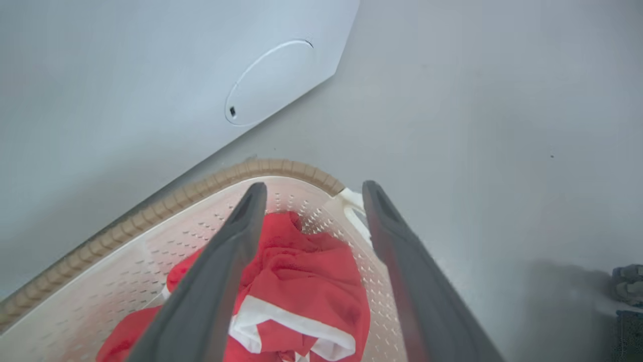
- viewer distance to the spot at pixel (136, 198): 26.0 centimeters
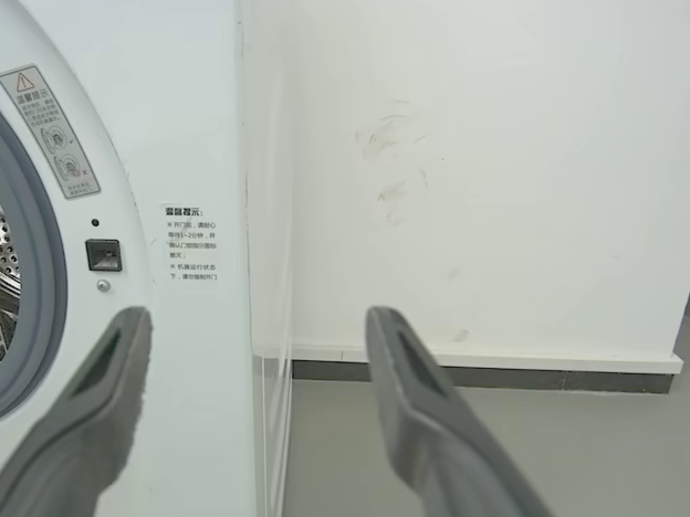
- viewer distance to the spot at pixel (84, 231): 34.2 centimeters
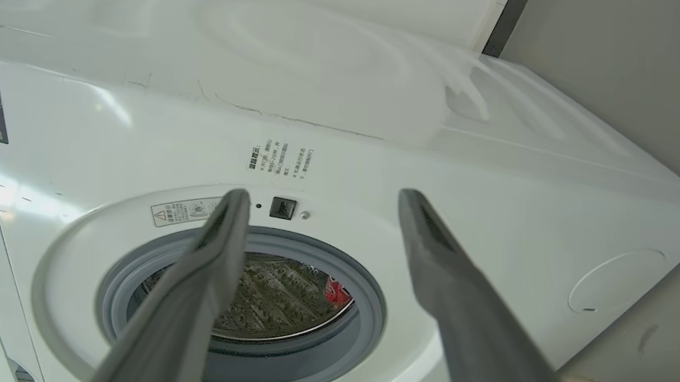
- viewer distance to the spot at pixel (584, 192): 36.3 centimeters
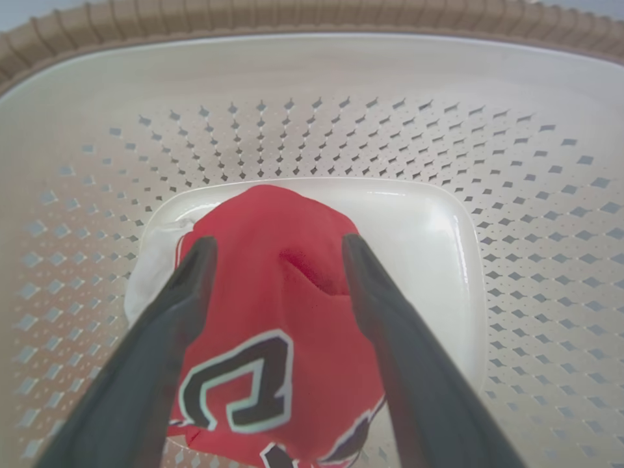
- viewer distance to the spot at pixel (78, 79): 10.5 centimeters
